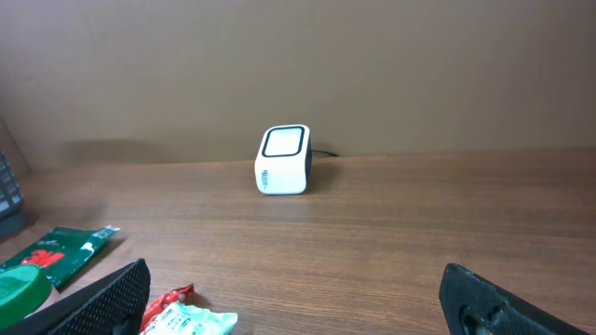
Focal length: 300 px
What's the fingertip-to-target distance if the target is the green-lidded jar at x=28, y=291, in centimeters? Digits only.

31.8

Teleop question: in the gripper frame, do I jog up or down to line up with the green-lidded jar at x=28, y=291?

down

